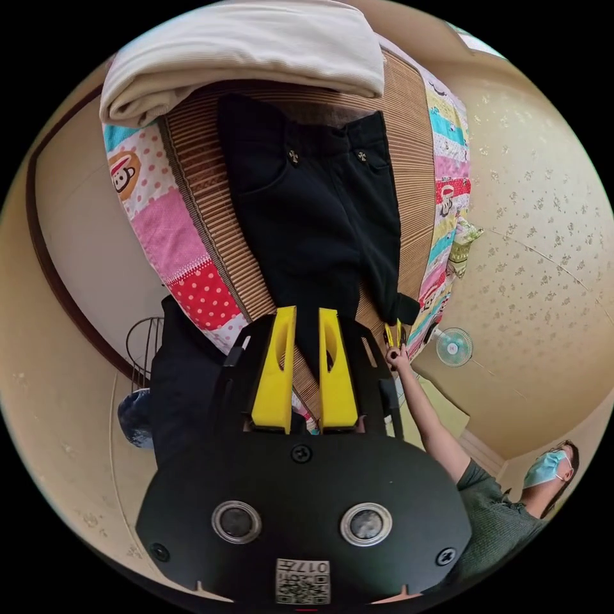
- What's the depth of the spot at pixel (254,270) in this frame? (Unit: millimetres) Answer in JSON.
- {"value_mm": 285}
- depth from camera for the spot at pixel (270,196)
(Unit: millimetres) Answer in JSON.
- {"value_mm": 203}
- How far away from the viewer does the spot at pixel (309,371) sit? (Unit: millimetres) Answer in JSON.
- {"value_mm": 507}
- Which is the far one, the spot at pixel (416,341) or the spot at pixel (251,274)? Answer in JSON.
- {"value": "spot at pixel (416,341)"}
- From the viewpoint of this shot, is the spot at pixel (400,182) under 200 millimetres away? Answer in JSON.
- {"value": false}
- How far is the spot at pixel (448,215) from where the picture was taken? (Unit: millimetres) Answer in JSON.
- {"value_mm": 677}
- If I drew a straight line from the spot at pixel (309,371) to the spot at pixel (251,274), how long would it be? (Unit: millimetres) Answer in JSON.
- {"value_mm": 336}
